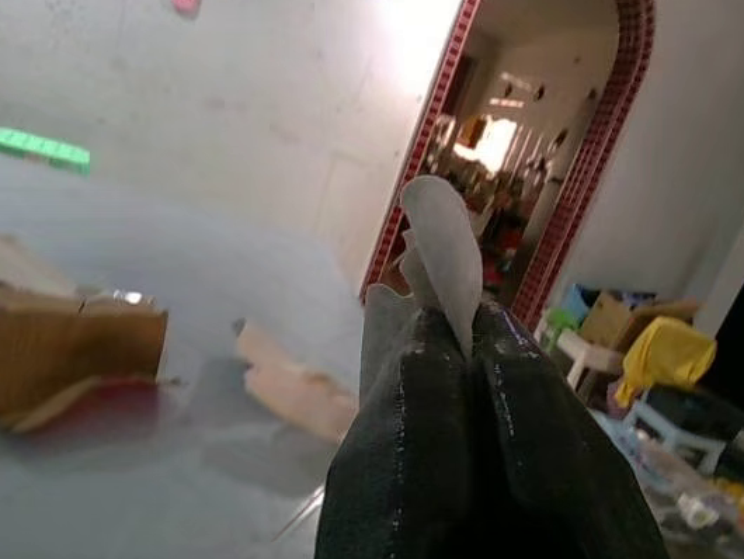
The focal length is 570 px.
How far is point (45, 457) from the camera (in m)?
0.273
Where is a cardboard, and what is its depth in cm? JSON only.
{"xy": [47, 347], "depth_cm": 31.3}
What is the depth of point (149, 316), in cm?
35.8
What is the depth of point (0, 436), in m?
0.276
